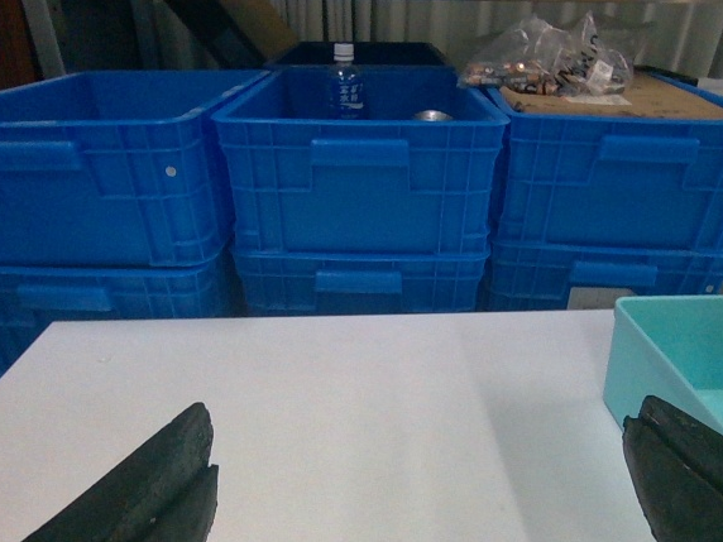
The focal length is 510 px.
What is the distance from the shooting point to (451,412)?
1.475 feet

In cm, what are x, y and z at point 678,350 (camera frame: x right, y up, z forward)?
(28.3, -7.1, 44.2)

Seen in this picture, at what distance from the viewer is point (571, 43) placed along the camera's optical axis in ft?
2.508

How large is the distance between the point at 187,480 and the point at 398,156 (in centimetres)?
48.3

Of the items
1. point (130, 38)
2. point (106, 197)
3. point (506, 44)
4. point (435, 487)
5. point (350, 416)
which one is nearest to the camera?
point (435, 487)

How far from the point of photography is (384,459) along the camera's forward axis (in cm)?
40.4

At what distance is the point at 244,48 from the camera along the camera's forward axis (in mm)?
1323

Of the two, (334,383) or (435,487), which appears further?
(334,383)

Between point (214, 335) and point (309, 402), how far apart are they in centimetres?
15.6

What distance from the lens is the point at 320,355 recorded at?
1.729 feet

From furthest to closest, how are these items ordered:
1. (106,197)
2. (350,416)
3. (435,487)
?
(106,197), (350,416), (435,487)

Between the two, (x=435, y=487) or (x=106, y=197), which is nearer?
(x=435, y=487)

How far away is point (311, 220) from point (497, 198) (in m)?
0.236

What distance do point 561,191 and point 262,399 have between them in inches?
16.49

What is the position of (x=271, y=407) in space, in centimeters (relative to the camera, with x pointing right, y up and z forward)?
(-8.1, -12.5, 46.3)

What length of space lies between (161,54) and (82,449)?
39.76 inches

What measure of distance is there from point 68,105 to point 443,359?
0.680 m

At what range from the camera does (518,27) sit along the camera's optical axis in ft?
2.513

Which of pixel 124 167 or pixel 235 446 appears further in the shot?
pixel 124 167

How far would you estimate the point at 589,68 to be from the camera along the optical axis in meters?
0.759

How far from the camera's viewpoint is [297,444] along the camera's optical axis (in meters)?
0.422

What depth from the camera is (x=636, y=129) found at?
0.566 m

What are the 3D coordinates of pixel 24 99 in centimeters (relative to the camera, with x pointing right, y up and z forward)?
(-43.8, 22.4, 69.2)
